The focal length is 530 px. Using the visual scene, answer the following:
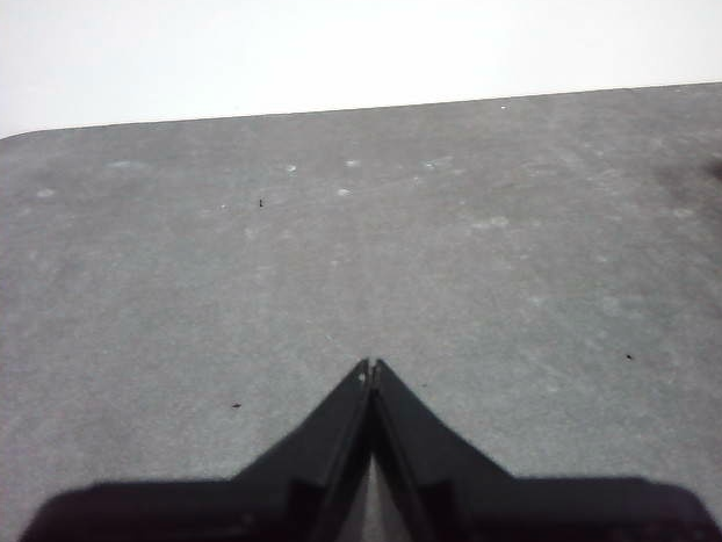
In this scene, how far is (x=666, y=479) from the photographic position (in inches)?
8.98

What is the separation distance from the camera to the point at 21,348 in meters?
0.316

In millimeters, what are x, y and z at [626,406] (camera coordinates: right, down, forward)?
(133, 68, 264)

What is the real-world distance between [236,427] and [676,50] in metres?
0.766

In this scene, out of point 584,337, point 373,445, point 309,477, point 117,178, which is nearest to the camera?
point 309,477

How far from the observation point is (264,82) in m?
0.667

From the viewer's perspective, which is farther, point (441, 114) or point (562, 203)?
point (441, 114)

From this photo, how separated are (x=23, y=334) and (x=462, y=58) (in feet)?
1.910

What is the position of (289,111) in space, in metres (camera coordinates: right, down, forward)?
(-0.093, -0.208, 0.693)

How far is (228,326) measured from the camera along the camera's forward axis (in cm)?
32.7

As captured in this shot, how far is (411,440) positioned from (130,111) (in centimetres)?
68.7

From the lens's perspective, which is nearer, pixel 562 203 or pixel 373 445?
pixel 373 445

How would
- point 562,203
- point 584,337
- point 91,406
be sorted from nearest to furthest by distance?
point 91,406, point 584,337, point 562,203

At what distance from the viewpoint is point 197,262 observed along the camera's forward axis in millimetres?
391

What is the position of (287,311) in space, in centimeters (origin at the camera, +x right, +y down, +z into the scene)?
(-4.7, 2.6, 33.8)

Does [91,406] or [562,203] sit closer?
[91,406]

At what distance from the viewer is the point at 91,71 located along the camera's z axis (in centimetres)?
63.5

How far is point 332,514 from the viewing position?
8.0 cm

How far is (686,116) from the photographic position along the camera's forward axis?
2.064 feet

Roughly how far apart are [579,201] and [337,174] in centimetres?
22.5

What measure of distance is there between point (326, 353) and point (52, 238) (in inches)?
10.65

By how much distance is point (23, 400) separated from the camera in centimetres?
28.1

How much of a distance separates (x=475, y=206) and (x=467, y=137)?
16.9 centimetres
